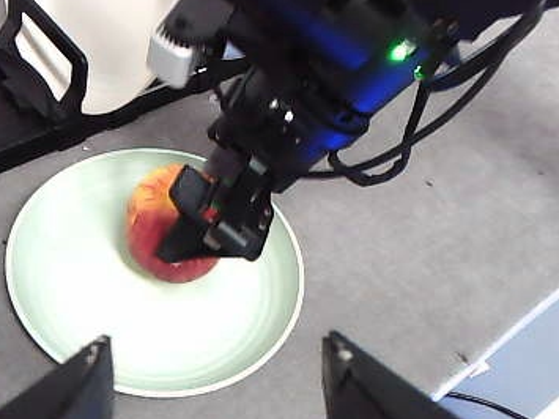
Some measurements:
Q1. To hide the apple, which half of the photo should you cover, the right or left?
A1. Left

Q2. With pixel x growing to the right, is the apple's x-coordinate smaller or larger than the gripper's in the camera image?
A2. Smaller

